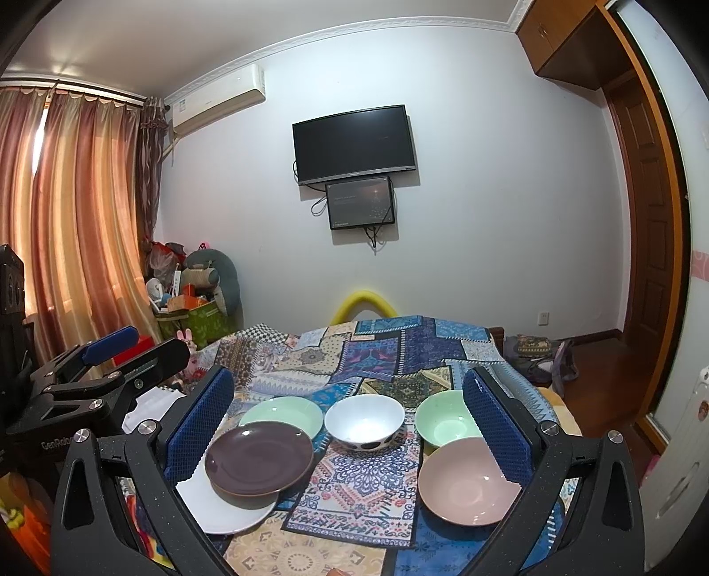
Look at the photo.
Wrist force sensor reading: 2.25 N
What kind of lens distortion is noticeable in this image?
Wide-angle, fisheye-like distortion
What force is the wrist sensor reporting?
2.25 N
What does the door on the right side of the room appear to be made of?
Brown wood
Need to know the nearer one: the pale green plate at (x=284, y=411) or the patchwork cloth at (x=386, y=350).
The pale green plate.
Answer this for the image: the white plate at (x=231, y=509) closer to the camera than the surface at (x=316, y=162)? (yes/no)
Yes.
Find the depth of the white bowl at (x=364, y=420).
50.2cm.
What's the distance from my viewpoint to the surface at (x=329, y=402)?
59.4cm.
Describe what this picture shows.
A robot gripper's view of a room where several plates and bowls sit on a patterned patchwork cloth, with wall-mounted screens and striped curtains behind.
